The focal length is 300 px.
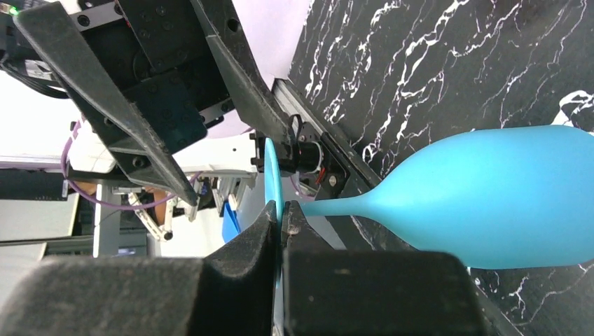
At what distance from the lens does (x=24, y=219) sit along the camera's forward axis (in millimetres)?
2797

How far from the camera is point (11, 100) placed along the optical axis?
61.4 centimetres

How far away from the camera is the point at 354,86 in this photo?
54.6 cm

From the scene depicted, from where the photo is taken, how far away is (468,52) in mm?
361

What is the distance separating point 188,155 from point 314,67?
1.083 feet

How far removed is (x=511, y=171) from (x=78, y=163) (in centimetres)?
51.6

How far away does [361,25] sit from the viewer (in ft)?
1.745

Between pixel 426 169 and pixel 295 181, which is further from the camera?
pixel 295 181

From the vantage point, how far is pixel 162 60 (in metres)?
0.186

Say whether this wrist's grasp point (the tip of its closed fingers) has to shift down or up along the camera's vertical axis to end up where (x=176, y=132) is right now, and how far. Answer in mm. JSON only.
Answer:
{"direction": "up", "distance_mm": 43}

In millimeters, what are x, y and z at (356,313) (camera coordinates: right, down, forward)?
(6, 14, 30)

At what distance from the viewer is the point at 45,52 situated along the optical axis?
14.5 cm

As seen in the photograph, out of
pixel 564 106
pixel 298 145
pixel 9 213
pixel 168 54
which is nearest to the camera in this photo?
pixel 168 54

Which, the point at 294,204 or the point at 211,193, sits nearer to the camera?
the point at 294,204

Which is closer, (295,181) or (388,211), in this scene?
(388,211)

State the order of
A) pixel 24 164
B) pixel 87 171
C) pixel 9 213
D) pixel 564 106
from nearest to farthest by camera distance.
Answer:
pixel 564 106 → pixel 87 171 → pixel 24 164 → pixel 9 213

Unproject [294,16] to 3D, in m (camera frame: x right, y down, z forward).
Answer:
(-0.007, -0.371, 0.724)

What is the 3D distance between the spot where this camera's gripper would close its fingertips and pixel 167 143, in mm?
103

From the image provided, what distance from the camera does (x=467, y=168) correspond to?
0.476 ft

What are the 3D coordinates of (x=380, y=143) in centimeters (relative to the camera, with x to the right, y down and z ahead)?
(13.2, -4.4, 48.5)

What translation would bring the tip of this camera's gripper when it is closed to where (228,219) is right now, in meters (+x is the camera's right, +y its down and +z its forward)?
(-0.248, 0.160, 0.968)

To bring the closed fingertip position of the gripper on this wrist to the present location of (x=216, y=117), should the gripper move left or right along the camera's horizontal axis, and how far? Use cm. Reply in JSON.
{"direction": "left", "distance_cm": 5.2}

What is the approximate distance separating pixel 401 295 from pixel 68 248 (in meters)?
3.605

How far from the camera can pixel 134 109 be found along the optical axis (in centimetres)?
15.2

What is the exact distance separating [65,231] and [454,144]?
365.7 centimetres

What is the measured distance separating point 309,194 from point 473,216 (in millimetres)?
524

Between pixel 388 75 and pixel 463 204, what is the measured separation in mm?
375
